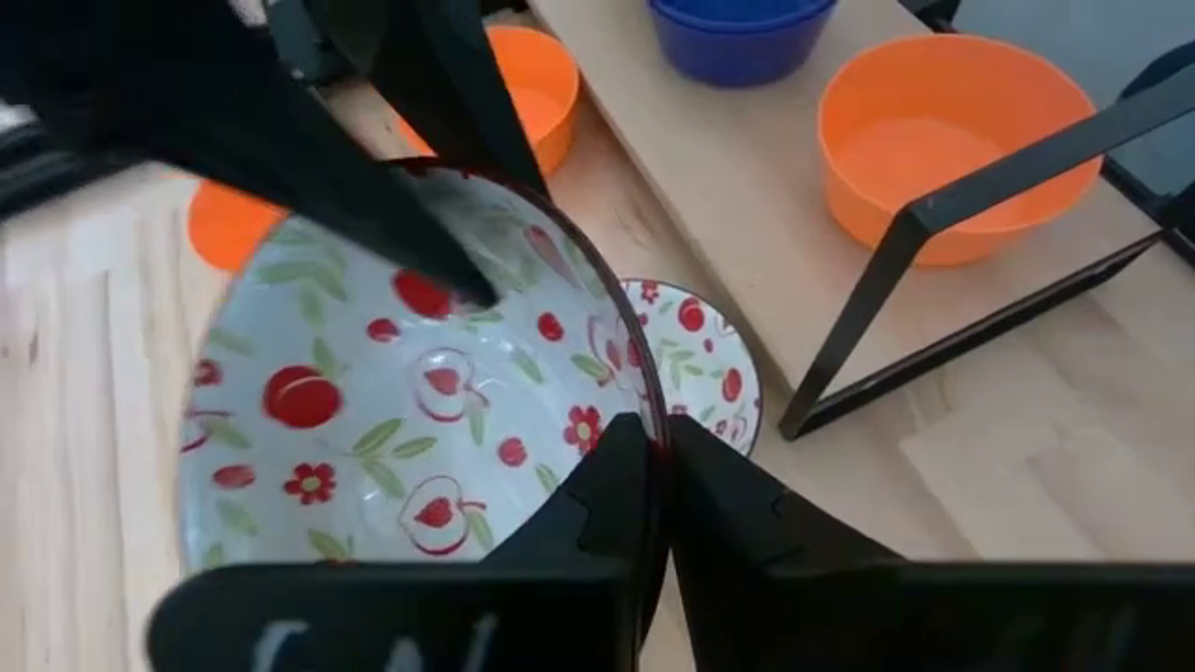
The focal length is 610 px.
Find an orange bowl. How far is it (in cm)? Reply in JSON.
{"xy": [940, 101], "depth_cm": 31.1}
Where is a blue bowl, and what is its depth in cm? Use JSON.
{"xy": [723, 53], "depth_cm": 33.2}
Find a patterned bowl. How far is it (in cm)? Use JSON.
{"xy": [396, 417], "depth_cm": 15.0}
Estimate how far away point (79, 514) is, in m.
0.336
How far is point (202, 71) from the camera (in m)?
0.083
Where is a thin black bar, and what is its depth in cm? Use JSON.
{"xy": [953, 204], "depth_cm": 14.7}
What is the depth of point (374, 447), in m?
0.150
